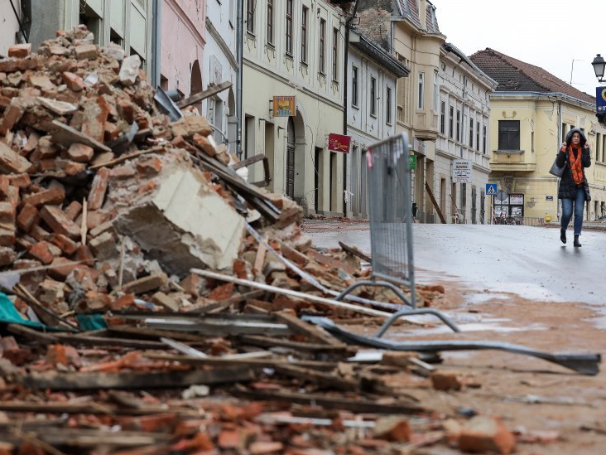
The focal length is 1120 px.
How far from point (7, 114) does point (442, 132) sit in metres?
53.9

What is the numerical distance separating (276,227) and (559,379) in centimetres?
522

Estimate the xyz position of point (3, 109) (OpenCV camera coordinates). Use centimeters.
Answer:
(-259, -102, 968)

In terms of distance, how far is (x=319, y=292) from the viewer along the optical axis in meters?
8.84

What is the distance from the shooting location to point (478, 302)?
9508 mm

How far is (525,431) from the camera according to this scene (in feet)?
13.7

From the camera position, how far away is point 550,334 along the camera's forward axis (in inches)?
288

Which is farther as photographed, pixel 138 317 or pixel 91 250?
pixel 91 250

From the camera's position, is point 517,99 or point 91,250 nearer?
point 91,250

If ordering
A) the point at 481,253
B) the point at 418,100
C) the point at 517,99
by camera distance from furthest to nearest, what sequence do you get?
1. the point at 517,99
2. the point at 418,100
3. the point at 481,253

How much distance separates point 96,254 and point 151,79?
544 inches

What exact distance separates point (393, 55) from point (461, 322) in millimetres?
46283

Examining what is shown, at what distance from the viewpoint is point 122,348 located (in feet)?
20.7

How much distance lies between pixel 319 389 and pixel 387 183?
143 inches

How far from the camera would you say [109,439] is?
3.68 m

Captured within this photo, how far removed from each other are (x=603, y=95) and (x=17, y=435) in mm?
41892

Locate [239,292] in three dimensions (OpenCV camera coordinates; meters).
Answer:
(-0.48, 0.49, 8.48)

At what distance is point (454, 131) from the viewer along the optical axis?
2569 inches

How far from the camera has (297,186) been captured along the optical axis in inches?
1548

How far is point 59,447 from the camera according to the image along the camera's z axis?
3652mm

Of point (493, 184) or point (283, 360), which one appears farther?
point (493, 184)

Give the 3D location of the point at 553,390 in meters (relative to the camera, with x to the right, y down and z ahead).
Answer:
(1.14, 0.74, 5.10)

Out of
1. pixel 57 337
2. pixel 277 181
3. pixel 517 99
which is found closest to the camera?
pixel 57 337
